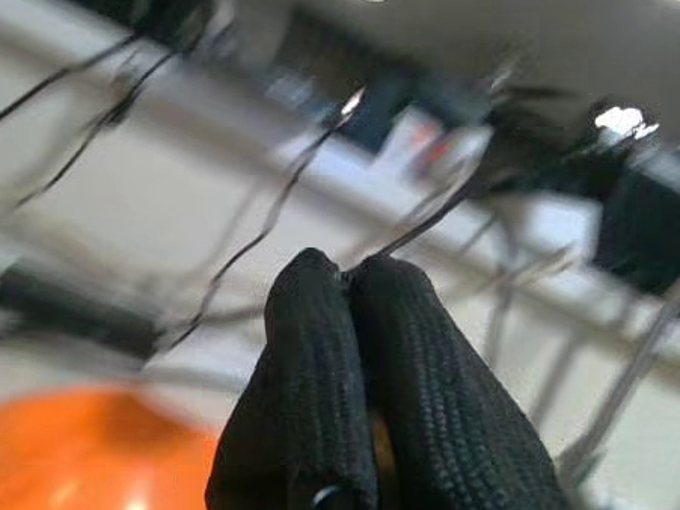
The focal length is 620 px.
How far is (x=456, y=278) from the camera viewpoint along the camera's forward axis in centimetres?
59.5

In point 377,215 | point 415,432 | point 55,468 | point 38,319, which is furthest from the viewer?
point 377,215

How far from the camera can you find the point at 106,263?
1.732 ft

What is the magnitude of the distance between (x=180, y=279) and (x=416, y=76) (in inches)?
12.06

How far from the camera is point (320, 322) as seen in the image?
0.237ft

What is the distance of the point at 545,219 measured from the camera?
0.56 meters

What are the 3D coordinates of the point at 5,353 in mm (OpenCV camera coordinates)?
(-234, 70, 410)

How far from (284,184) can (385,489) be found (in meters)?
0.50

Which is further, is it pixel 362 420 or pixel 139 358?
pixel 139 358

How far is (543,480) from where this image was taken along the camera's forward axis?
0.200 ft

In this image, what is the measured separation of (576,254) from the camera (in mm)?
562

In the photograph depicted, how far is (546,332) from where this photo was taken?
2.049 ft

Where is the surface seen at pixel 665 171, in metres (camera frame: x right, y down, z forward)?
(0.376, -0.097, 0.720)

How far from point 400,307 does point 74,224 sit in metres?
0.51

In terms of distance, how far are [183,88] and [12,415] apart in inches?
13.36

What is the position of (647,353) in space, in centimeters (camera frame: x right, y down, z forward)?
(28.1, 9.1, 57.0)

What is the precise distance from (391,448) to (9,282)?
48.3cm

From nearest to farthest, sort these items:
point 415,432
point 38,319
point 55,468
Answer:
point 415,432 < point 55,468 < point 38,319

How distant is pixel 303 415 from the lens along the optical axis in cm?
6.1

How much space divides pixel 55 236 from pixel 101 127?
0.342 feet

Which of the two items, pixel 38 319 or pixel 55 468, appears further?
pixel 38 319

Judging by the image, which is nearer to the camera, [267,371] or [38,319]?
[267,371]

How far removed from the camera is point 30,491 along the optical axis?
0.764 feet
